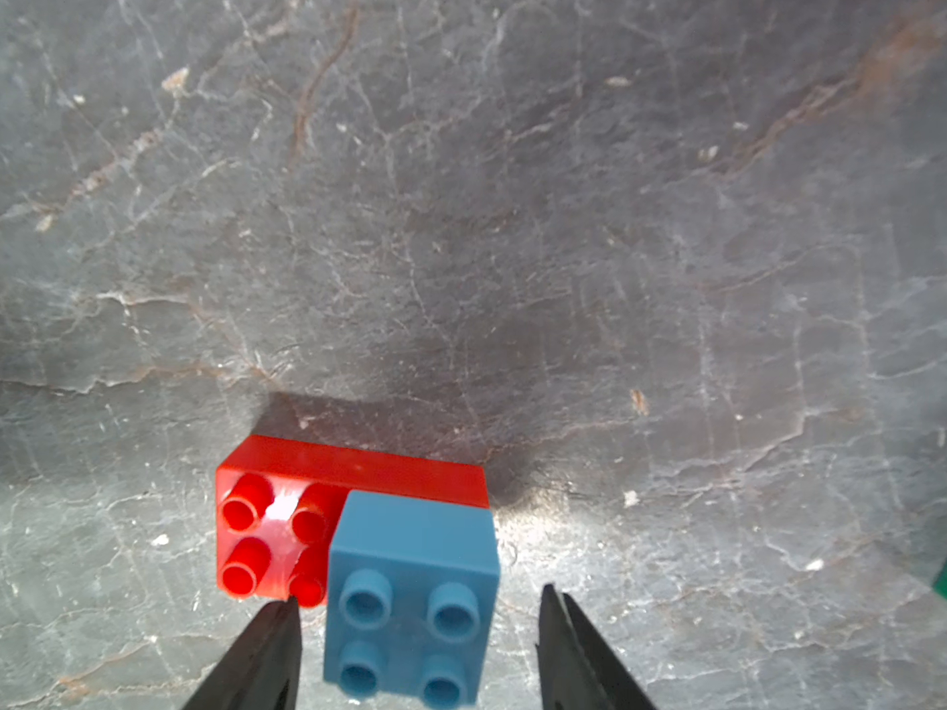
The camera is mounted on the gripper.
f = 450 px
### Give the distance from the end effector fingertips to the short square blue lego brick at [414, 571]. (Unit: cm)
1.9cm

